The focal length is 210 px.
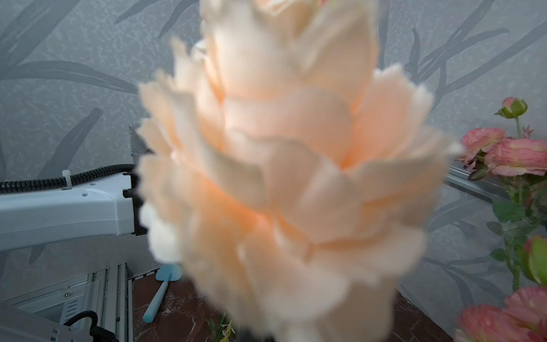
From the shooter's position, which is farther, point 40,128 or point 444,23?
point 444,23

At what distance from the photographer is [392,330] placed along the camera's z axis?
0.066 metres

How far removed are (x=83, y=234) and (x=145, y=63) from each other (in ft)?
1.316

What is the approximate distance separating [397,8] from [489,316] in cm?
68.4

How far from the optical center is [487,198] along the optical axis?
0.486m

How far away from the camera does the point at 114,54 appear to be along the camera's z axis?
1.431ft

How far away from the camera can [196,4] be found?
1.568ft

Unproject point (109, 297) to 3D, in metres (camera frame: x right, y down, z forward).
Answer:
(-0.437, 0.315, 0.535)

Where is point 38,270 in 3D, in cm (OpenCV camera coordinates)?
(-60.8, 24.0, 51.2)

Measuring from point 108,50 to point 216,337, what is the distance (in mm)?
644

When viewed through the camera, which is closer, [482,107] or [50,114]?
[50,114]

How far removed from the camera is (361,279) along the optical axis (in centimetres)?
6.3

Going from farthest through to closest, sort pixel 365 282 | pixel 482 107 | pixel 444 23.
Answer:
pixel 444 23, pixel 482 107, pixel 365 282

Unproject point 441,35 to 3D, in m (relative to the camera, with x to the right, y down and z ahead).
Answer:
(0.410, -0.308, 0.512)

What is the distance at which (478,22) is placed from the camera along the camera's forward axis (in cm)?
45.9

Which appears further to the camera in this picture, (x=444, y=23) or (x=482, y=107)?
(x=444, y=23)

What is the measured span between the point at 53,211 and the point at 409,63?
0.768 metres

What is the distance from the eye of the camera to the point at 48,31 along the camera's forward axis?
0.375 m

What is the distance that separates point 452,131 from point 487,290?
14.57 inches

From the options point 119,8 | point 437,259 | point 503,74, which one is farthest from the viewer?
point 437,259

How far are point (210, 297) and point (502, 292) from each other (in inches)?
28.95

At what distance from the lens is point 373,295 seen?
0.065 metres

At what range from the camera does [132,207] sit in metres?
0.229
